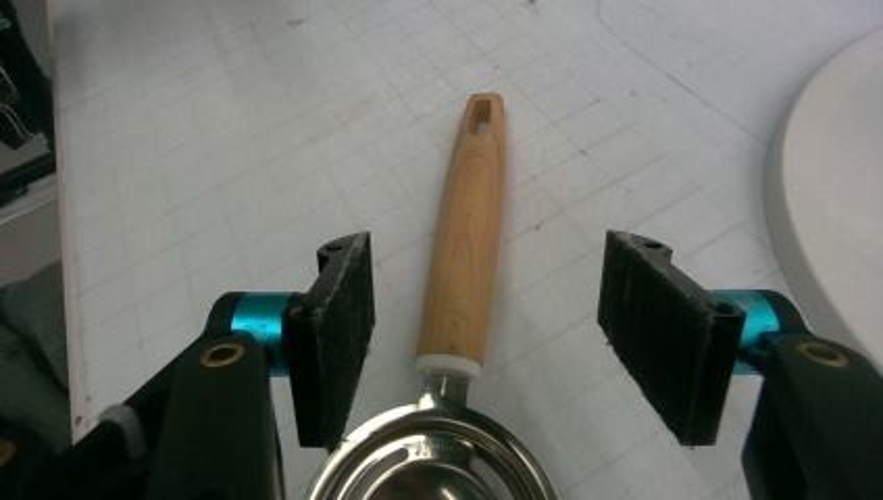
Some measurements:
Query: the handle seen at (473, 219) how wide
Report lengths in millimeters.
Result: 22
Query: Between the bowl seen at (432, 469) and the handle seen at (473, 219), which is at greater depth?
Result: handle
